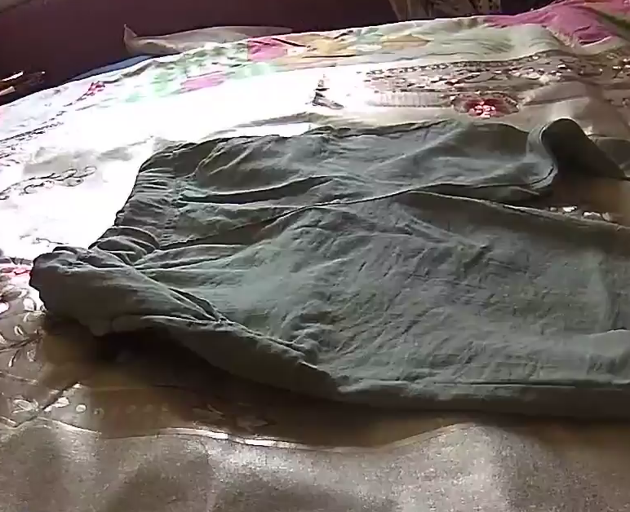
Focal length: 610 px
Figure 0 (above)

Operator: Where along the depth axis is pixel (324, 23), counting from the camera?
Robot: Approximately 216.7 cm.
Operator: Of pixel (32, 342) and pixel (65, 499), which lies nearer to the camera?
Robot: Pixel (65, 499).
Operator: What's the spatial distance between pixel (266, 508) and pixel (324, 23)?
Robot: Approximately 216.6 cm.
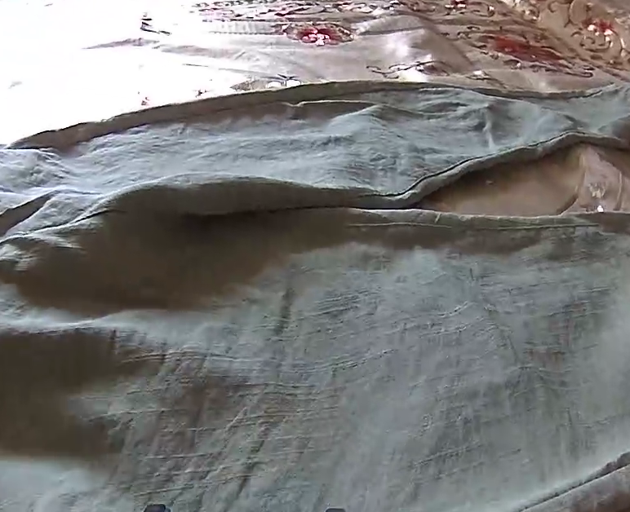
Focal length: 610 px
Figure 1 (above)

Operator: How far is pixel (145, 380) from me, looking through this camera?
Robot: Approximately 21.5 cm.
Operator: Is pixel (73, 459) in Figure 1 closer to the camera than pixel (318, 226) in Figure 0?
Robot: Yes.
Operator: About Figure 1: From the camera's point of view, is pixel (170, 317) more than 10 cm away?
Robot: Yes.
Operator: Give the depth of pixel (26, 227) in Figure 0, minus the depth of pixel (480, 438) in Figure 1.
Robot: 34.9 cm.
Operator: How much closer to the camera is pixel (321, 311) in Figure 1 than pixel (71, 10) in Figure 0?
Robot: 183.3 cm.
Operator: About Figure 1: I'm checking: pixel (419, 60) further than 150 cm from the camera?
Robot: No.
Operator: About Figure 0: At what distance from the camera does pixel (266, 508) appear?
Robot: Approximately 23.5 cm.
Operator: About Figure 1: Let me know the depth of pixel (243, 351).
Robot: Approximately 23.4 cm.
